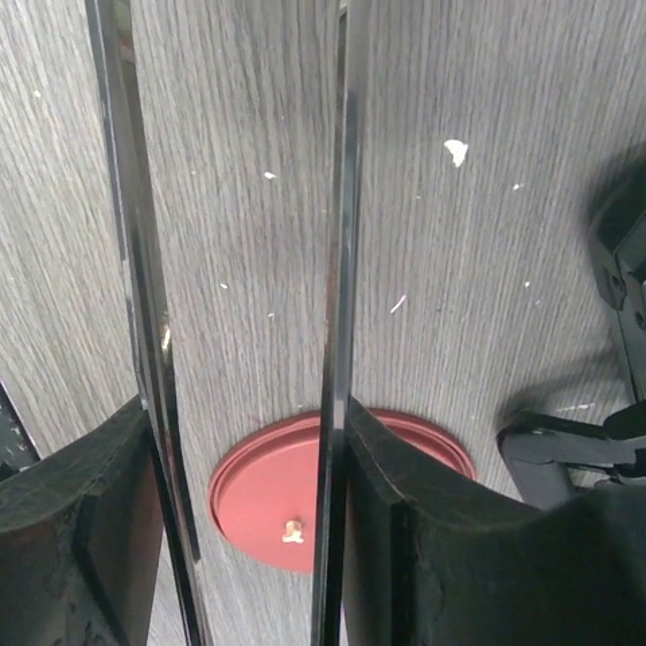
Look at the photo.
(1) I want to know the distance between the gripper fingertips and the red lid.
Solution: Roughly 0.162 metres.
